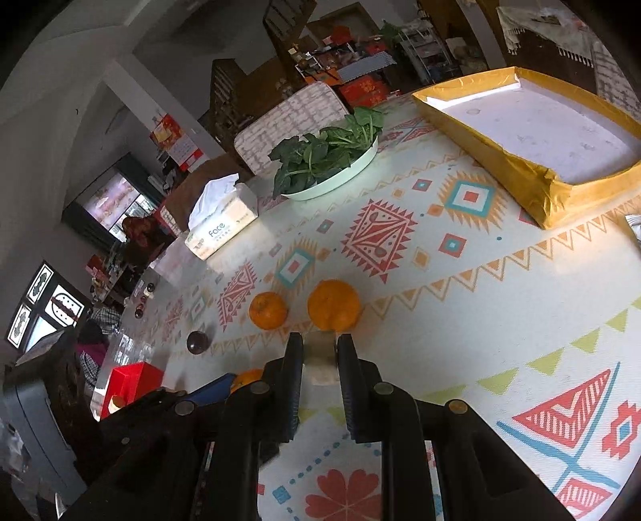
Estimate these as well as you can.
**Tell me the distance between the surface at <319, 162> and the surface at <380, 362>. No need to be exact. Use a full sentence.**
The direct distance between the surface at <319, 162> and the surface at <380, 362> works out to 234 millimeters.

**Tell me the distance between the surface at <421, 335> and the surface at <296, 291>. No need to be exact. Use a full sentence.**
The direct distance between the surface at <421, 335> and the surface at <296, 291> works out to 125 millimeters.

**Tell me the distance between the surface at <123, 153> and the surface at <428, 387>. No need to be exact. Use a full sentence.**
The direct distance between the surface at <123, 153> and the surface at <428, 387> works out to 7989 millimeters.

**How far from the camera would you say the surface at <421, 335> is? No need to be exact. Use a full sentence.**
The surface at <421, 335> appears at a camera distance of 136 millimeters.

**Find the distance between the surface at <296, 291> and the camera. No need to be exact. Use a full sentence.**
The camera is separated from the surface at <296, 291> by 228 millimeters.

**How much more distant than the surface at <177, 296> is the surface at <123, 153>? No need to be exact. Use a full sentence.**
The surface at <123, 153> is farther from the camera than the surface at <177, 296> by 4238 millimeters.

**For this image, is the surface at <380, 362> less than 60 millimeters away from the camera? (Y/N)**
N

